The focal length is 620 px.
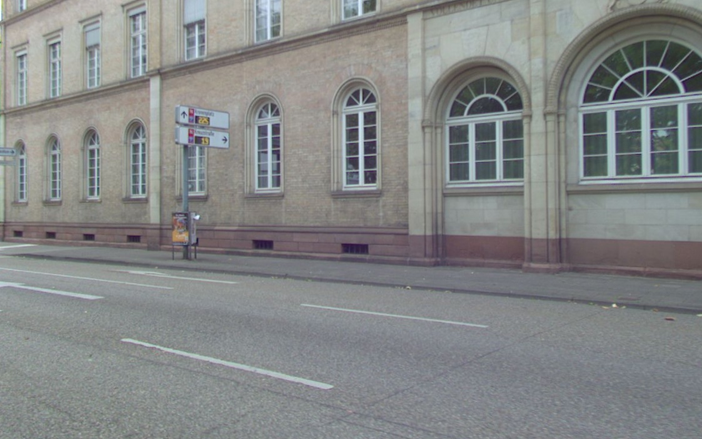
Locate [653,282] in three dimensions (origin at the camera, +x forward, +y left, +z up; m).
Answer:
(11.46, -5.33, -1.07)

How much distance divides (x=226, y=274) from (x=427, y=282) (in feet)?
16.6

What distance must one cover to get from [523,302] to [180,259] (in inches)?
445

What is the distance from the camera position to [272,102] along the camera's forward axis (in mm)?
17651

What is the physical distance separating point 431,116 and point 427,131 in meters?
0.36

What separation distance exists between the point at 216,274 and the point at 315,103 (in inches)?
201

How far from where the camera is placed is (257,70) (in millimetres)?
17682

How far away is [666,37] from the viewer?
471 inches

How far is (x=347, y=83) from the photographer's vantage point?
1575cm

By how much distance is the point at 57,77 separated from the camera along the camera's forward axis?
25627 mm

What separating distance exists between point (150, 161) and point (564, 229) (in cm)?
1373

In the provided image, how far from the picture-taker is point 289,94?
1700cm

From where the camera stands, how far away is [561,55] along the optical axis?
12561 millimetres

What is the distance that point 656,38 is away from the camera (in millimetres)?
12045

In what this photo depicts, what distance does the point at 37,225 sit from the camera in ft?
86.0

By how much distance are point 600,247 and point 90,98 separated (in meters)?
19.3

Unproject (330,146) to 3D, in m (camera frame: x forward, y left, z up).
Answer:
(16.13, 0.53, 1.86)

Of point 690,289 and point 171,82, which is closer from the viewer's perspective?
point 690,289

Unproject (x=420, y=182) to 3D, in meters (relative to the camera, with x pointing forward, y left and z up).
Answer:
(14.47, -1.58, 0.84)

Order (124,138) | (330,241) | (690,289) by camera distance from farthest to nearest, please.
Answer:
(124,138) → (330,241) → (690,289)

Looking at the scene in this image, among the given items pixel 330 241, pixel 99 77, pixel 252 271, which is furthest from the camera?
pixel 99 77

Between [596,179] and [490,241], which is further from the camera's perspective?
[490,241]

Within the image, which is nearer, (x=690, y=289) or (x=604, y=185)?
(x=690, y=289)
